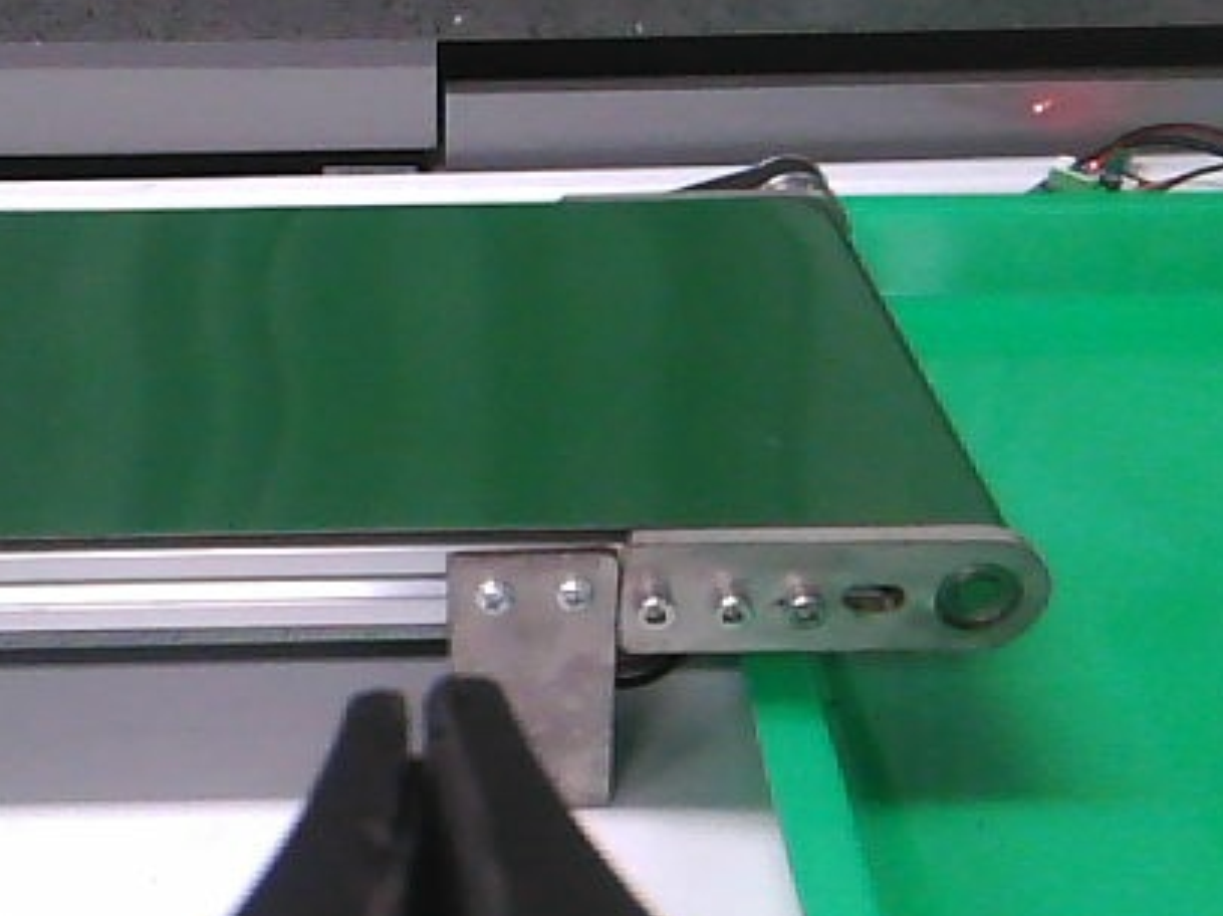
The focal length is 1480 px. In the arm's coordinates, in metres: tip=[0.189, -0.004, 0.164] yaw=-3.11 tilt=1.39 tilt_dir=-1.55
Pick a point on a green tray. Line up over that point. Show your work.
Green tray: pixel (1088, 851)
Where the gripper would land: below the image
Error right in the image ≈ 0.133 m
Error up in the image ≈ 0.131 m
Image right, in the arm's axes = (cos(yaw), sin(yaw)) = (cos(-3.11), sin(-3.11)) = (-1.000, -0.032)
Image up, in the arm's axes = (-sin(yaw), cos(yaw)) = (0.032, -1.000)
Move = error right · image right + error up · image up = 0.133 · (-1.000, -0.032) + 0.131 · (0.032, -1.000) = (-0.129, -0.135) m
Target = tip + move = (0.189, -0.004) + (-0.129, -0.135) = (0.060, -0.139) m
Length of the move = √((-0.129)² + (-0.135)²) = 0.187 m
Lined up to begin with (within 0.02 m)? 0.187 ≥ 0.02, so no
